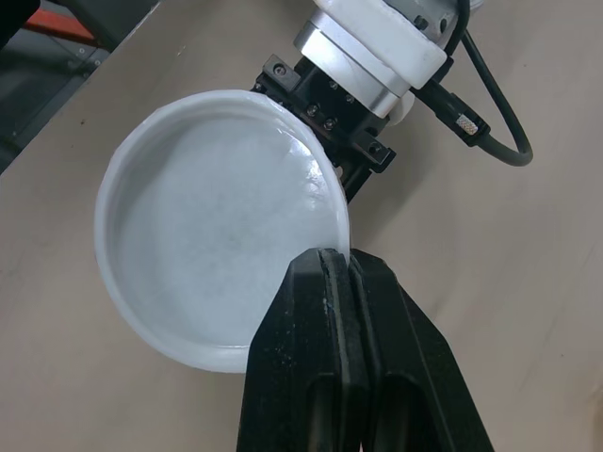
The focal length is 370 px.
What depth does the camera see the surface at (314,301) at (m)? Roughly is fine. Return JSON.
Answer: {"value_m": 0.07}
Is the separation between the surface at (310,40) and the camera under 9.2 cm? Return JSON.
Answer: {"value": false}
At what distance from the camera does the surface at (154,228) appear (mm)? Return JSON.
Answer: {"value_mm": 115}
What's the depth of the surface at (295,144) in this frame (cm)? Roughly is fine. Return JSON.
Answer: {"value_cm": 11}
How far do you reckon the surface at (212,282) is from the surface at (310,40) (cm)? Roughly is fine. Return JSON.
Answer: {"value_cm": 10}
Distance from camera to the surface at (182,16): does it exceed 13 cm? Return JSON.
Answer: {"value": true}
